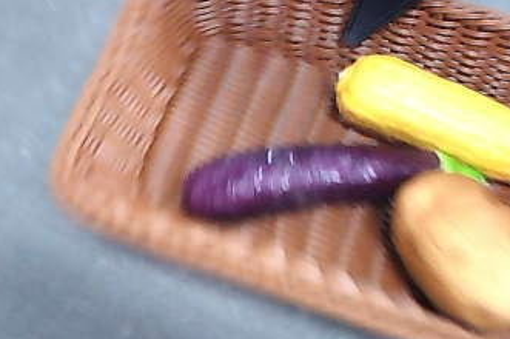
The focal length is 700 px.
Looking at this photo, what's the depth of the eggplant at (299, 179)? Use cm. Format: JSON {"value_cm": 43.6}
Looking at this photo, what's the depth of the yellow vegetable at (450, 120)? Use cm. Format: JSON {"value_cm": 44.5}
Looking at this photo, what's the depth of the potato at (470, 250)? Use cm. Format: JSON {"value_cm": 39.9}
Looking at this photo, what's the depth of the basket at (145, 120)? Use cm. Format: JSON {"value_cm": 49.6}
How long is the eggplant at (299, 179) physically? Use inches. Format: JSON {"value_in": 6.5}
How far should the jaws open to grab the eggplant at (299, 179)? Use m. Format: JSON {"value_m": 0.041}
